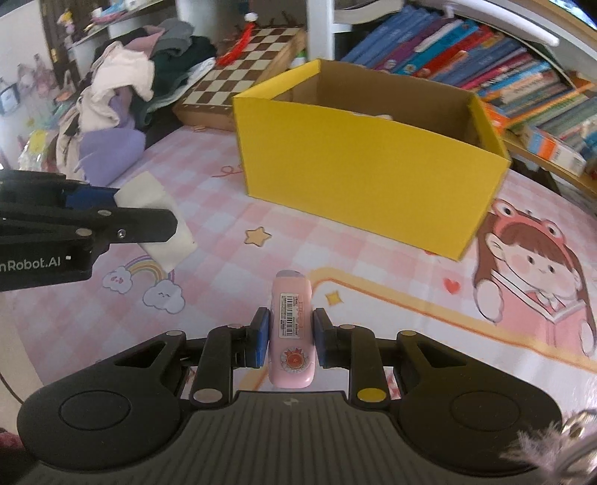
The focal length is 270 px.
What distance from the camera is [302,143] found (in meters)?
0.23

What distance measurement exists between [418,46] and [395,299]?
1.526 ft

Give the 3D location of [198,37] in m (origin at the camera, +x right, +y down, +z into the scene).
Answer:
(-0.209, -0.489, 0.487)

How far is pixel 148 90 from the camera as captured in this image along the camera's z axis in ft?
1.24

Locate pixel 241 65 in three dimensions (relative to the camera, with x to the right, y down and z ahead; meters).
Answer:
(-0.084, -0.333, 0.423)

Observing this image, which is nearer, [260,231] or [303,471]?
[303,471]

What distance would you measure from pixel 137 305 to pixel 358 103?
38.8cm

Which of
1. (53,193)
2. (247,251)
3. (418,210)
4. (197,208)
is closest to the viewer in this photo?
(53,193)

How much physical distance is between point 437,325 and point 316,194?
0.16m

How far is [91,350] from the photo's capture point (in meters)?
0.19

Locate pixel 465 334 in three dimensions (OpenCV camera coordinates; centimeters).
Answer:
(14.6, 7.1, 18.9)

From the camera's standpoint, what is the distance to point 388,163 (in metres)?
0.20

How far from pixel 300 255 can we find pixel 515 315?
0.718 feet

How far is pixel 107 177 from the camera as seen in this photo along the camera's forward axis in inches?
13.43

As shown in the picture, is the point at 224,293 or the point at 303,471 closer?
the point at 303,471

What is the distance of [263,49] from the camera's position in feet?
1.40

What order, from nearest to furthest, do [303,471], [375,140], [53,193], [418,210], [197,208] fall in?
[303,471] → [53,193] → [375,140] → [418,210] → [197,208]

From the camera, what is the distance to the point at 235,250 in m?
0.26

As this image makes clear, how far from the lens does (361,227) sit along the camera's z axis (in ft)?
0.87

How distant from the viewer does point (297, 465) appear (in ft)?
0.12

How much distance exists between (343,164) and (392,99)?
0.687ft

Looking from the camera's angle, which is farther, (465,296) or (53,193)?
(465,296)

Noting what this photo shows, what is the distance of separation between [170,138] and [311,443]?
0.50 meters
